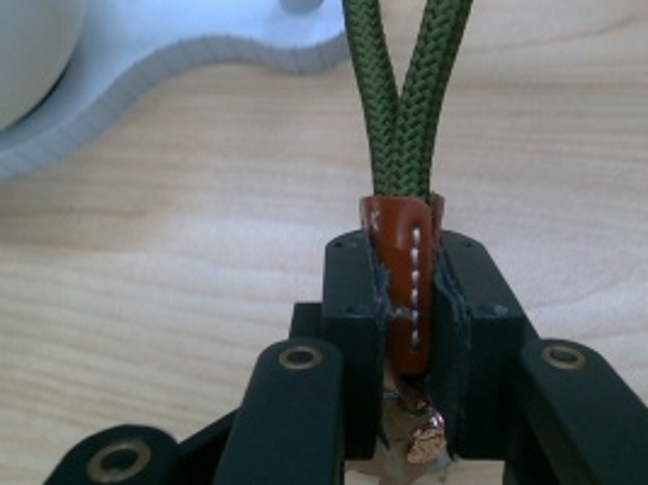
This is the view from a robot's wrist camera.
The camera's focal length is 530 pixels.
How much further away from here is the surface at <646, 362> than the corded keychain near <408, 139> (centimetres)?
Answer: 7.4 cm.
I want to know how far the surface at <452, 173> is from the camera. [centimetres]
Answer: 19.4 cm.
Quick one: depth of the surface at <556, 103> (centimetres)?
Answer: 19.4 cm.
